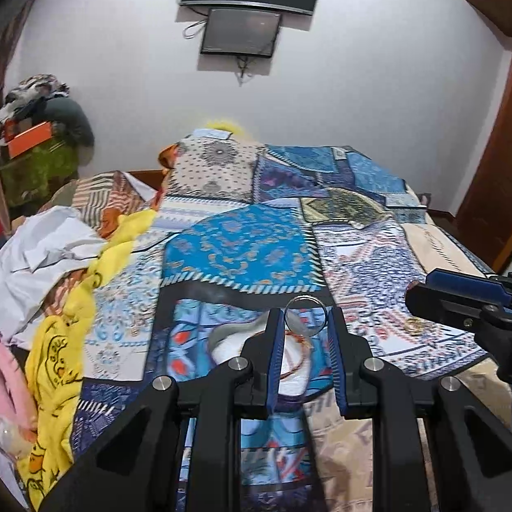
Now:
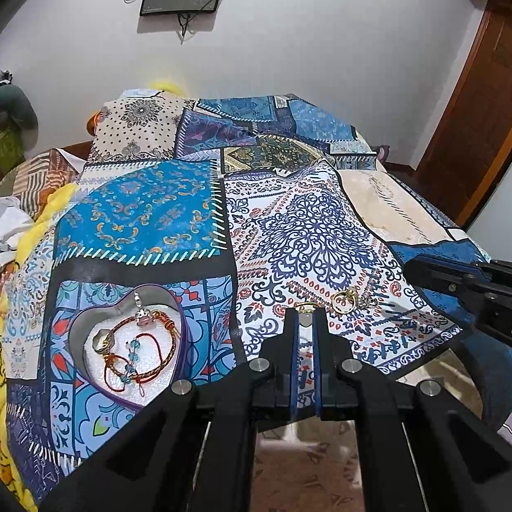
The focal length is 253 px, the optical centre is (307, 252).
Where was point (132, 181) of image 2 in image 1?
[230, 220]
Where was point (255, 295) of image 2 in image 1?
[361, 319]
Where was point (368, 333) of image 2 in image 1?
[435, 347]
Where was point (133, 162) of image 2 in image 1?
[214, 199]
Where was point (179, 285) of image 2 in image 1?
[291, 312]
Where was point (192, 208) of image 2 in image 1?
[292, 251]
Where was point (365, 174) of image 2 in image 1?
[420, 228]
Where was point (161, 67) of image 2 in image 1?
[220, 106]
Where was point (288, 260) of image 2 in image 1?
[380, 296]
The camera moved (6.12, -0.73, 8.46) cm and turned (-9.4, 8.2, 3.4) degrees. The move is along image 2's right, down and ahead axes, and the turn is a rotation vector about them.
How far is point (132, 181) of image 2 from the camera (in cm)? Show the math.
In image 1: (230, 220)
Lens distortion: too large to triangulate
Depth ≈ 28.4 cm
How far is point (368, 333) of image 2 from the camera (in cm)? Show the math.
In image 1: (435, 347)
Lens distortion: too large to triangulate
Depth ≈ 18.1 cm
